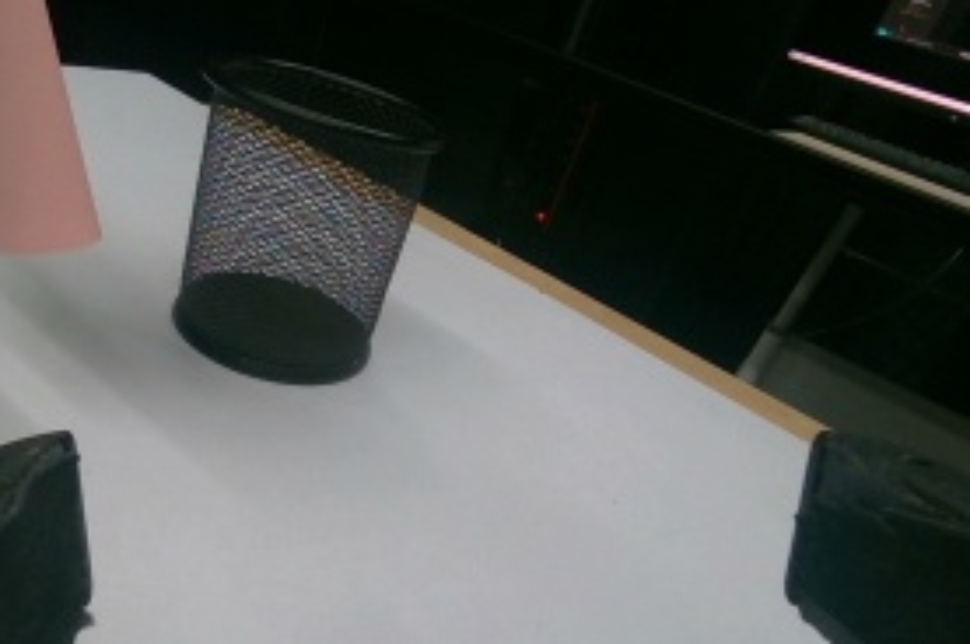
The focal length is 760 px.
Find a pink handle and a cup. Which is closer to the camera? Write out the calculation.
Pink handle: pixel (26, 145), depth ≈ 20.0 cm
Cup: pixel (320, 148), depth ≈ 24.6 cm
Compare the depths: 20.0 < 24.6
Closer: pink handle
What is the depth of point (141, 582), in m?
0.192
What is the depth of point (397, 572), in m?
0.222
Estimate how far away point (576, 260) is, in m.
1.930
